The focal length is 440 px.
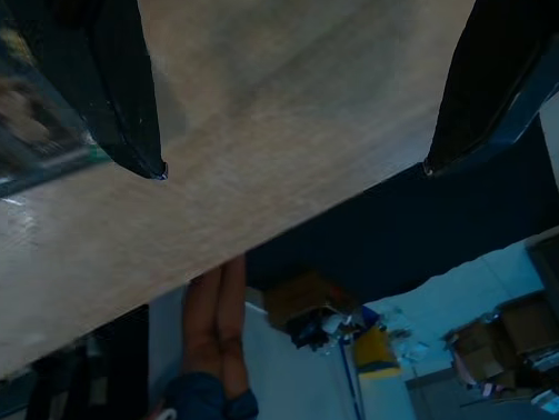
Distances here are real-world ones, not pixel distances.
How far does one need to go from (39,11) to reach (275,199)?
28.6 cm

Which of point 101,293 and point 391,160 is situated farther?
point 101,293

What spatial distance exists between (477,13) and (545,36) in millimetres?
24

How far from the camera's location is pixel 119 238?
13.80 inches

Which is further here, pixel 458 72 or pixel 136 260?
pixel 136 260

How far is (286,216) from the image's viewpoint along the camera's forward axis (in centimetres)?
36.4

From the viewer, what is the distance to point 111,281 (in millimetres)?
401

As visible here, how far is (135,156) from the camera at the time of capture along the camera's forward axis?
9.3 cm

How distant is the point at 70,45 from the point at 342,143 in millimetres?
254

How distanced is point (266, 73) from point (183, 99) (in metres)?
0.050

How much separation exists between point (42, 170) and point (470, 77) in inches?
6.78

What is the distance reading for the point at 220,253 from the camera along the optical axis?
0.394 m

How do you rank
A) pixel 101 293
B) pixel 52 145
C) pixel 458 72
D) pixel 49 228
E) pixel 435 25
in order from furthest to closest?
pixel 101 293 → pixel 49 228 → pixel 435 25 → pixel 52 145 → pixel 458 72

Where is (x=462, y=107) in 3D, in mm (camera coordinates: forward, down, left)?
(96, -22, -39)

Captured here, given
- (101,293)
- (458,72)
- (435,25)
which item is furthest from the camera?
(101,293)

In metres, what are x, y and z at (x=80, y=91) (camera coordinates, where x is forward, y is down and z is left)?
(0.074, -0.020, 0.034)

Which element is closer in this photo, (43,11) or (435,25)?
(43,11)

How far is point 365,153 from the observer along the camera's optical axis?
31.9 centimetres

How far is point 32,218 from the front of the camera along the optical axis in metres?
0.313

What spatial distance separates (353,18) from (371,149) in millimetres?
105

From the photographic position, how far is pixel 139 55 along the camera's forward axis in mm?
88

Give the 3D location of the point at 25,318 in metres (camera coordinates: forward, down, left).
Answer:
(0.432, 0.111, 0.261)

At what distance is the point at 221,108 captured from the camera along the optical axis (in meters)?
0.264
